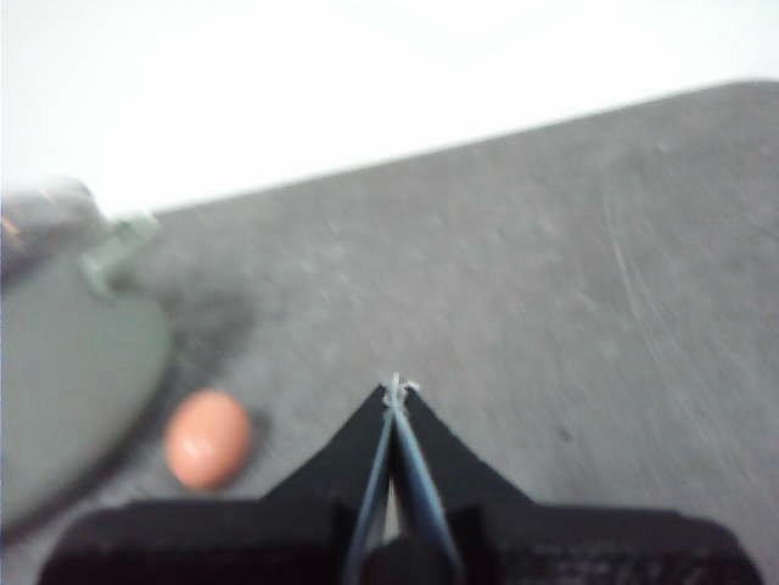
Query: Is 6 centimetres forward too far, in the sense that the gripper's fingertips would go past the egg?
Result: no
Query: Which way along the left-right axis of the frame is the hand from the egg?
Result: right
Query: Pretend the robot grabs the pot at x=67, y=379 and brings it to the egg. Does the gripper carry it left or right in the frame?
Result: right
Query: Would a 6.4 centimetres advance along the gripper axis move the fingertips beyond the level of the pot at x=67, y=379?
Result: no
